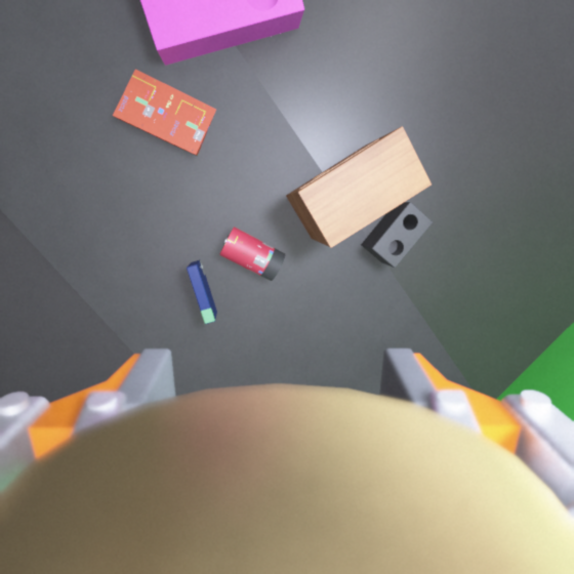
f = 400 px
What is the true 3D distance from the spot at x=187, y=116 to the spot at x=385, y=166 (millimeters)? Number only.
205

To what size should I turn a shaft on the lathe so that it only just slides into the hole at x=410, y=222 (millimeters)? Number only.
16

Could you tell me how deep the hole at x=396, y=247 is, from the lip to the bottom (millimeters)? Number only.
18

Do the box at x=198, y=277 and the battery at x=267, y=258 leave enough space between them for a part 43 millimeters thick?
No

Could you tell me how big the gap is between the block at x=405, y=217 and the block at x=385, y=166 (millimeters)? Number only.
15

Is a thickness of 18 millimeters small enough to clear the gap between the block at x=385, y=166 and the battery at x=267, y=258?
Yes

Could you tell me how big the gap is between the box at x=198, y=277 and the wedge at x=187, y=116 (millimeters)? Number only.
107

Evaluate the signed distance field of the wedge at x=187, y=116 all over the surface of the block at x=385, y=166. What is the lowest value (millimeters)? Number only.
99

